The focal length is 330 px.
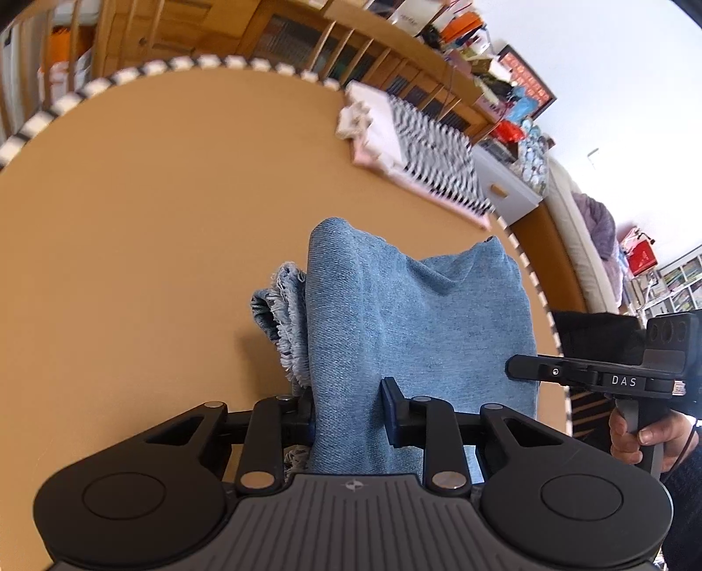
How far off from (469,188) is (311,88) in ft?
1.035

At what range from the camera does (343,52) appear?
657 millimetres

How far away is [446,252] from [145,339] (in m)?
0.368

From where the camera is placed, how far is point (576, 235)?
46.36 inches

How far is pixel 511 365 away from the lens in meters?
0.235

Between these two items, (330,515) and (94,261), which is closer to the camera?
(330,515)

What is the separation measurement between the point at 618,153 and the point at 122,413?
226.2 cm

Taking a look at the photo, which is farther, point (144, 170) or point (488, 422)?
point (144, 170)

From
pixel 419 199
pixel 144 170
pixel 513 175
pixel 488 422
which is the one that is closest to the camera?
pixel 488 422

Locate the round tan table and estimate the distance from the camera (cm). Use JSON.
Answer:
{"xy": [132, 220], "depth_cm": 21.0}

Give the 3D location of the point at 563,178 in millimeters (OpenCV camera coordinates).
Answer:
(1081, -637, 1375)

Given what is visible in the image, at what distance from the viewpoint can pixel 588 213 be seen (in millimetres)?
1364

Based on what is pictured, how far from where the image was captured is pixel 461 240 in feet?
1.520

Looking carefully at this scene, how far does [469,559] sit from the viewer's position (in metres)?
0.037

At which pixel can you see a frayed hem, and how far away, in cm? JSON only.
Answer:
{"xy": [288, 308], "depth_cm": 13.0}

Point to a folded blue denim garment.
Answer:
(404,316)

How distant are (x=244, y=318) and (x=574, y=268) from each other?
1377 millimetres

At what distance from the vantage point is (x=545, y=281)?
1.269 metres

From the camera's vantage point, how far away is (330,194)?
1.136ft

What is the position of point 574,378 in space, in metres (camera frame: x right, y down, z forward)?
(0.181, 0.064, 0.221)
